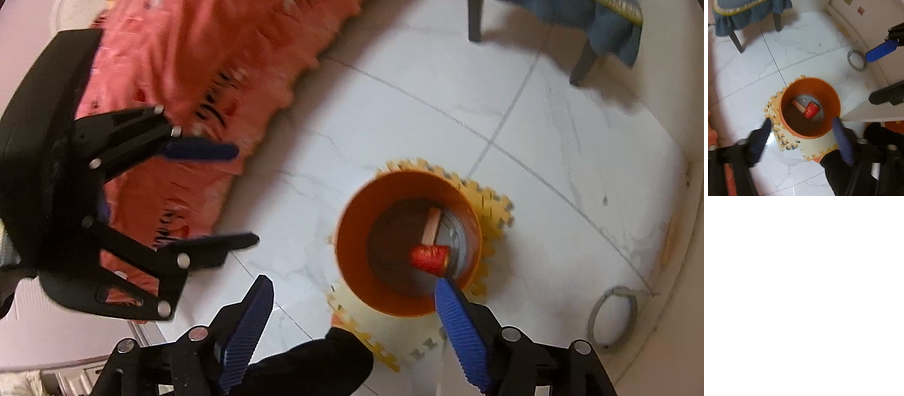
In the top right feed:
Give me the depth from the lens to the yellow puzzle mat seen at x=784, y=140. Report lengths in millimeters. About 620 mm.
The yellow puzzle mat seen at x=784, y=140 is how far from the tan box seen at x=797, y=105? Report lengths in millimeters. I'd say 235 mm.
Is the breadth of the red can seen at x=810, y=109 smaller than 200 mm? Yes
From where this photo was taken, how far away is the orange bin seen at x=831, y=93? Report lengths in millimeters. It's about 421 mm away.
